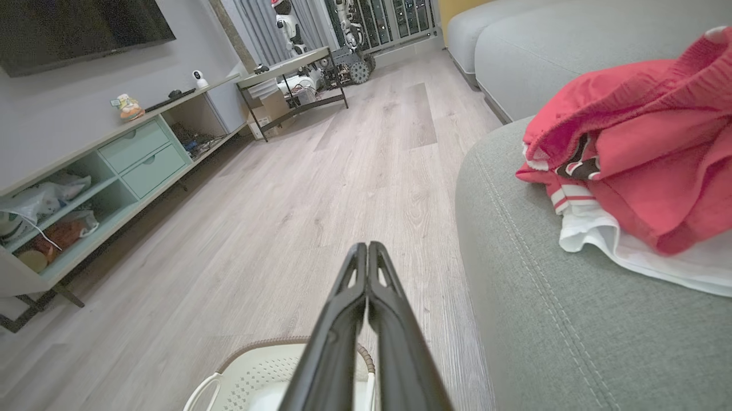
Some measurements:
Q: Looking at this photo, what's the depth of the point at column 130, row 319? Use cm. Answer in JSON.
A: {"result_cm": 96.9}
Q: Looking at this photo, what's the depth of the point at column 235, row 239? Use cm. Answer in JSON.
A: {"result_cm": 117.6}
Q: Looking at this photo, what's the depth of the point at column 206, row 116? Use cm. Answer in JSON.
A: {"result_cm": 208.5}
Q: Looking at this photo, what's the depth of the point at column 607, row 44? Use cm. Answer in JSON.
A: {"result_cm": 63.4}
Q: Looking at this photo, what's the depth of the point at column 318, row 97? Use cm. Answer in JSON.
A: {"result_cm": 308.5}
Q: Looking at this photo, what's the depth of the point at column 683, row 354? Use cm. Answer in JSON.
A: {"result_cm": 16.2}
